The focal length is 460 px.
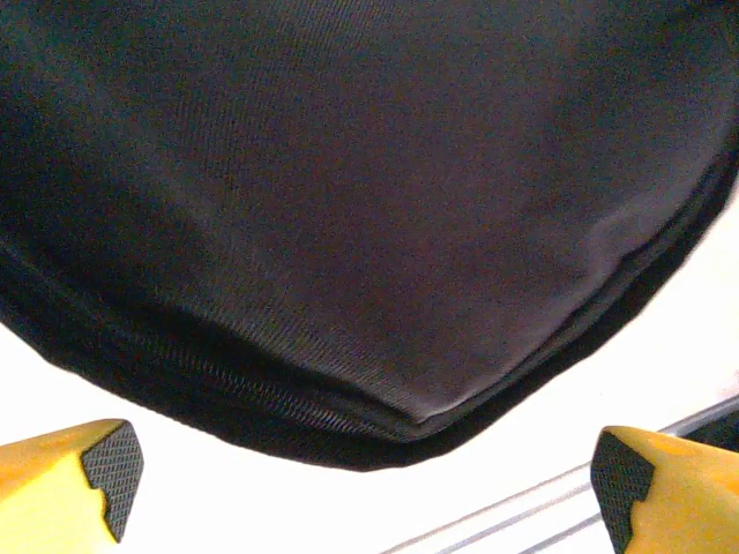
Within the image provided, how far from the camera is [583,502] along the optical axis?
1.030ft

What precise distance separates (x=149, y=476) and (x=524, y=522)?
23.2 centimetres

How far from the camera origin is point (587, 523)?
32.1 cm

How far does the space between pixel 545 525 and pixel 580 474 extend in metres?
0.043

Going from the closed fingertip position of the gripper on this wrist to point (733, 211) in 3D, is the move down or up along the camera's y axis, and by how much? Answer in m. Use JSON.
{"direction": "up", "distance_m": 0.087}

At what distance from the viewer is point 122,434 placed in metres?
0.089

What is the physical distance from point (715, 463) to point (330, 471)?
0.189 meters

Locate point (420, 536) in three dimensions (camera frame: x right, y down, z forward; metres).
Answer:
(0.034, 0.149, 0.263)

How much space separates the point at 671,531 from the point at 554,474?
0.261 metres

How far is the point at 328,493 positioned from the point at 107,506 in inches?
6.60

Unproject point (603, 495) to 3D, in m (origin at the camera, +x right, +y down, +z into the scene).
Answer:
(0.049, 0.044, 0.091)

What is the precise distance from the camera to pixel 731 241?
34.8 centimetres

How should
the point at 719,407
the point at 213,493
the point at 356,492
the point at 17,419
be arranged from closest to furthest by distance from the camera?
the point at 17,419, the point at 213,493, the point at 356,492, the point at 719,407

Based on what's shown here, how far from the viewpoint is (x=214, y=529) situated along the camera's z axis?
0.213 meters

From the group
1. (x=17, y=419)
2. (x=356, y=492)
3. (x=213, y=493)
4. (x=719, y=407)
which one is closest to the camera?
(x=17, y=419)

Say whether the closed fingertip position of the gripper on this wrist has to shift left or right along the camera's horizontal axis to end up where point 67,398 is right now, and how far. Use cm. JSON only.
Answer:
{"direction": "left", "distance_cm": 11.9}

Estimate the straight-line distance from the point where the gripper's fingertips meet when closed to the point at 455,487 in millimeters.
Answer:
204

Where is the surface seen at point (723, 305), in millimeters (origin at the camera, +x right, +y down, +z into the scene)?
(286, 19, 355)

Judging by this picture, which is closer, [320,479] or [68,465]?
[68,465]

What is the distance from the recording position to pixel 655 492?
0.075 metres

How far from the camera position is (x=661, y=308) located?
1.064 ft

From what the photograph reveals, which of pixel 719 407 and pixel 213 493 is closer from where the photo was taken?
pixel 213 493

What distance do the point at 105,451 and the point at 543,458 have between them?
0.930 feet

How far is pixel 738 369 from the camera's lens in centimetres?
37.7

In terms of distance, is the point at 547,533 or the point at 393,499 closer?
the point at 393,499

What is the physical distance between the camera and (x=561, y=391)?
0.294m

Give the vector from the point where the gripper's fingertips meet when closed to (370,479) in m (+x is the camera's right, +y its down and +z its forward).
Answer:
(0.004, 0.073, 0.150)
